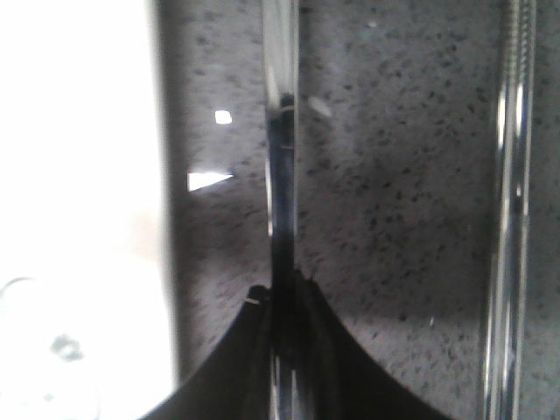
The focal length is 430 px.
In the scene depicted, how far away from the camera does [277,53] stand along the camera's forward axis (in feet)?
0.383

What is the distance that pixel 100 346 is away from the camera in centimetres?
14.9

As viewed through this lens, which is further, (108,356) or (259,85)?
(108,356)

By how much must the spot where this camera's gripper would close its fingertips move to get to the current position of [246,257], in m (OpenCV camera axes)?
(-0.013, -0.013, 0.022)

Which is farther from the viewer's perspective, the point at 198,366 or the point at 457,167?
the point at 198,366

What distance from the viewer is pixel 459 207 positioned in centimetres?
13.1

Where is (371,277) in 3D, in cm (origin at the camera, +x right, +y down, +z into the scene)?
(3.0, 2.5, 13.9)

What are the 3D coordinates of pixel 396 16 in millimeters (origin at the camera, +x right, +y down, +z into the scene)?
(32, -49, 116)

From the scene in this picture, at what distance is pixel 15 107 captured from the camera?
0.416 ft

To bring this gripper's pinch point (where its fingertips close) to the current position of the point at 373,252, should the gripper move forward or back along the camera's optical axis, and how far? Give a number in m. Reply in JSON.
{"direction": "forward", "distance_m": 0.020}

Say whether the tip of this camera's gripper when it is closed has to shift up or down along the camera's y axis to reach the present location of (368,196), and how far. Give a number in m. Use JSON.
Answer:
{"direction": "up", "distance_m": 0.033}

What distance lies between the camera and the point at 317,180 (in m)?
0.131

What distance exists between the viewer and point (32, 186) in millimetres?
134

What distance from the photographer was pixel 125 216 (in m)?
0.135

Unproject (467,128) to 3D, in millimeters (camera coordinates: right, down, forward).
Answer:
(54, -20, 124)

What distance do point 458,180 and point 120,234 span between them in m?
0.105

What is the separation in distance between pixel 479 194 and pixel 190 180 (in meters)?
0.087

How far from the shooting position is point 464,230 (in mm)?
133

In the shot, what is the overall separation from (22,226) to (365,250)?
10.9cm

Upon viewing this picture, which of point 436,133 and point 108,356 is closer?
point 436,133

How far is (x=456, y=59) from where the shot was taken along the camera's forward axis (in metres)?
0.119

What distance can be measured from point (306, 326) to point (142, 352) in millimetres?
83

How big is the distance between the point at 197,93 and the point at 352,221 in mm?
60

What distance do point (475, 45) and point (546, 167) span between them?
4.1cm

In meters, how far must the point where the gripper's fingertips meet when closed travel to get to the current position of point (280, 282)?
0.013
